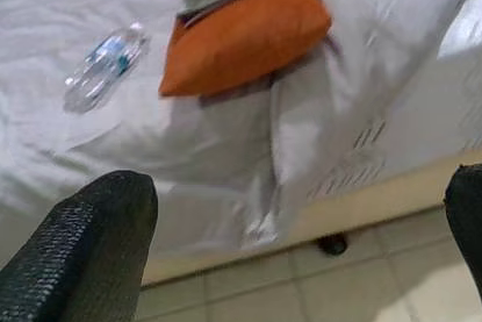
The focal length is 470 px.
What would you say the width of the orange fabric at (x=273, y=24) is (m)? 0.099 m.
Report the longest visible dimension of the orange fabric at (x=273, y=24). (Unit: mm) 222 mm.
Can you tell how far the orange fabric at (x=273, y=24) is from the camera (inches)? 23.0 in.
